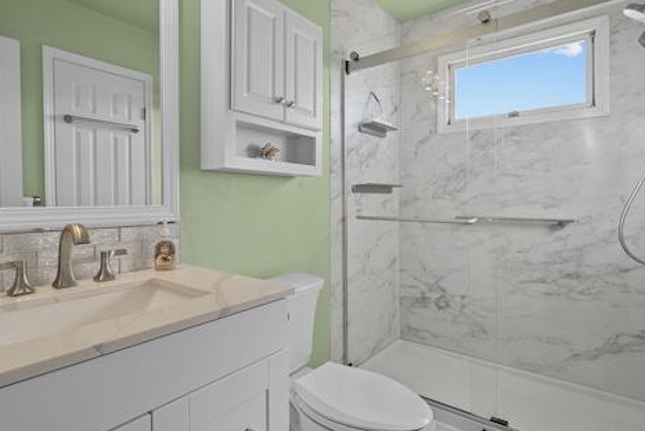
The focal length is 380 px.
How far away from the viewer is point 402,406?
54.8 inches

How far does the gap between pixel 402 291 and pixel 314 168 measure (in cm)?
129

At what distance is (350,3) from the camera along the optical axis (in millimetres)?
2322

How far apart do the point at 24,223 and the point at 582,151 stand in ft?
7.97

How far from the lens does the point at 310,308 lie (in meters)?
1.74

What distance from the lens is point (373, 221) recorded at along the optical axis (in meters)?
2.45

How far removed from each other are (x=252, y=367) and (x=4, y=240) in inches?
28.8

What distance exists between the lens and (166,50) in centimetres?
127

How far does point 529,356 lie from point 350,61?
198 centimetres

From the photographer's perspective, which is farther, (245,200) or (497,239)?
(497,239)

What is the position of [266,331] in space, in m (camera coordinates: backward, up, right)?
(-0.98, -0.29, -0.15)

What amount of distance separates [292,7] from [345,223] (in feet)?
4.10

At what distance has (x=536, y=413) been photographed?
210cm

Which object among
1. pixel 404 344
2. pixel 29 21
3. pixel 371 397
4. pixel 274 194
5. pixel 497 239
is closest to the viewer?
pixel 29 21

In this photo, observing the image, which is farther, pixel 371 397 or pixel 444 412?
pixel 444 412

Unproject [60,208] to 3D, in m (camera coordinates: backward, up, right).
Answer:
(-1.02, 0.02, -0.76)

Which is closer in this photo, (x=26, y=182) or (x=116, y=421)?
(x=116, y=421)

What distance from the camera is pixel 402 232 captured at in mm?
2589

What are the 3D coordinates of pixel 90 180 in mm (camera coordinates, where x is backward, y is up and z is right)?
(-1100, 108, -724)

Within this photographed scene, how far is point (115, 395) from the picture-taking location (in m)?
0.65

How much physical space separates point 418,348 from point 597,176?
145 cm

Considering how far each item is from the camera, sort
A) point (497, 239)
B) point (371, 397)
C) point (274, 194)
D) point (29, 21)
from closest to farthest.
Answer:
1. point (29, 21)
2. point (371, 397)
3. point (274, 194)
4. point (497, 239)

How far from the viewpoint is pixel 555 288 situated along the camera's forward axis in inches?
89.3
